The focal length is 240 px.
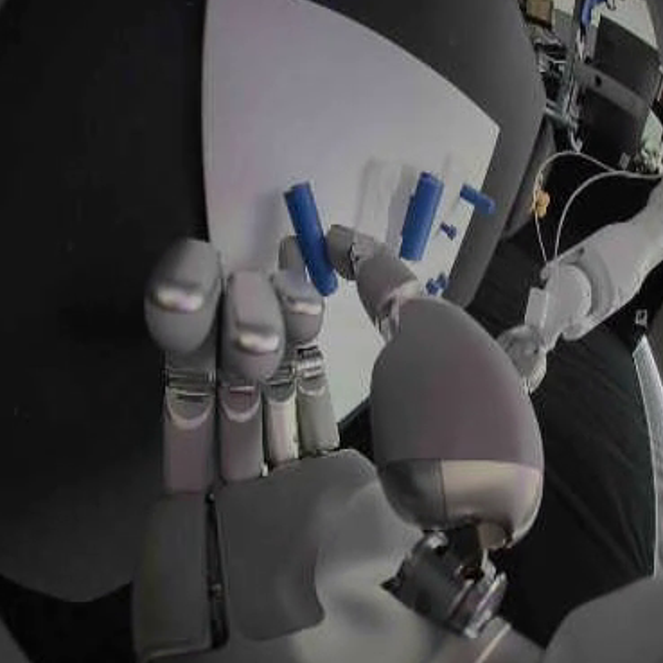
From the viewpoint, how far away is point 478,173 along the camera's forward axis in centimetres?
27.5

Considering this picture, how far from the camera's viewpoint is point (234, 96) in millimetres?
84

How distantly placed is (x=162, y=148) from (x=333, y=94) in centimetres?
9.3

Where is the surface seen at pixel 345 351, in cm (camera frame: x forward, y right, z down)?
(27.8, 1.7, 1.8)

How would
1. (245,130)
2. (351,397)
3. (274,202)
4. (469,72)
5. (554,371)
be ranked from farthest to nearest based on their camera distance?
(554,371) → (351,397) → (469,72) → (274,202) → (245,130)

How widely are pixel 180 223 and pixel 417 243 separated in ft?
0.588

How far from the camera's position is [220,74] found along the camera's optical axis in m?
0.075

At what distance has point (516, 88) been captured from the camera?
0.233 meters

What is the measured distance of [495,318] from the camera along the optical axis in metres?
1.361

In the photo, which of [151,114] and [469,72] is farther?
[469,72]

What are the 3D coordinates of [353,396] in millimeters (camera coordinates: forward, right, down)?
(377, 34, 82)

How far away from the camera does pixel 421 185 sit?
17.2cm

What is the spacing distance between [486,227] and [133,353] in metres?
0.601

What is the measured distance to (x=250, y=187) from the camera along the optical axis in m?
0.115

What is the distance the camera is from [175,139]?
8.2cm

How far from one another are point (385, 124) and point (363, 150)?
0.94 inches

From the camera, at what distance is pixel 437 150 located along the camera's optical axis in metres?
0.190

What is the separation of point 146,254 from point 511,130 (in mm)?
518

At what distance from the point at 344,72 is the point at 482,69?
201mm

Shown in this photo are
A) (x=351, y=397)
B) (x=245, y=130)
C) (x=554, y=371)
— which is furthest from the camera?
(x=554, y=371)

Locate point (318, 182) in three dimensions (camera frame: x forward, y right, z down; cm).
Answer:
(13.9, -0.8, -7.4)

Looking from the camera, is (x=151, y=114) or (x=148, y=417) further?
(x=148, y=417)
